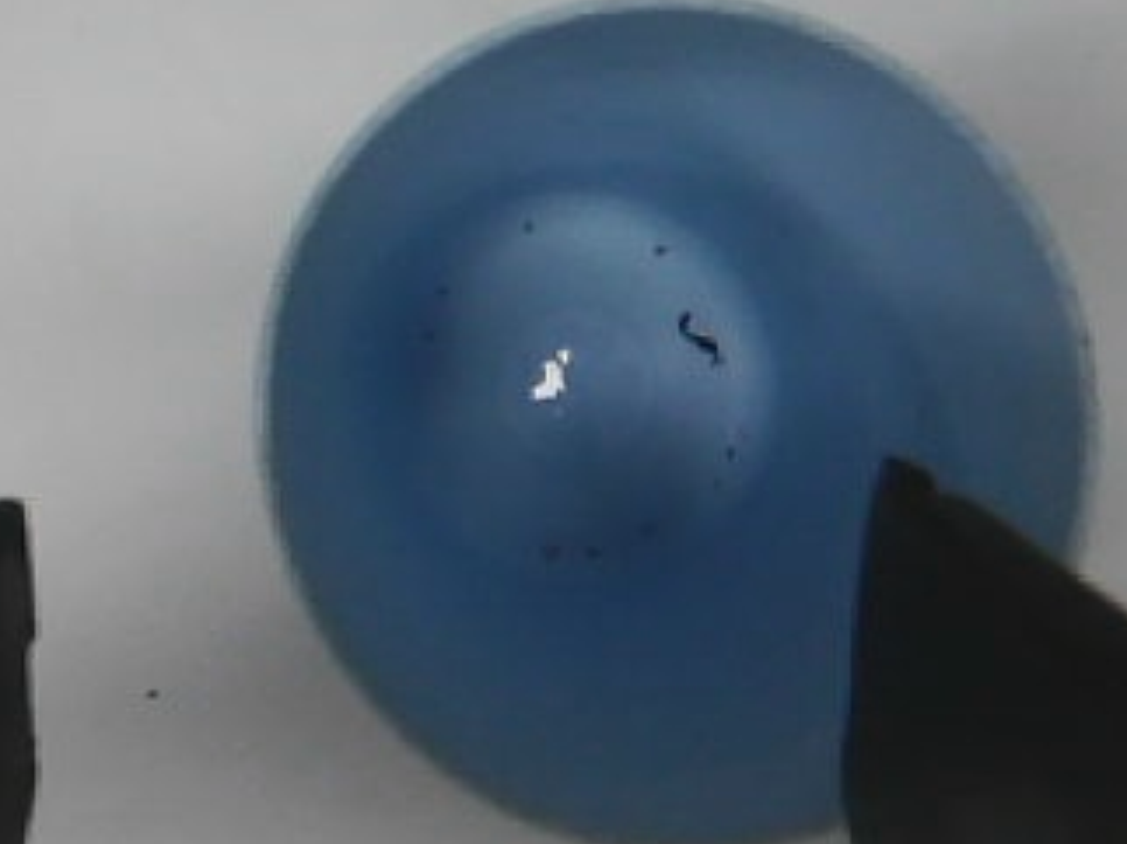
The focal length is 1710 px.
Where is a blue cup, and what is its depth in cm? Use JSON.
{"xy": [663, 267], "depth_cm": 23.5}
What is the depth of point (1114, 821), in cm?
8.4
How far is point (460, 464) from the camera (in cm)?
23.2
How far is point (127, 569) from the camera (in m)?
0.23
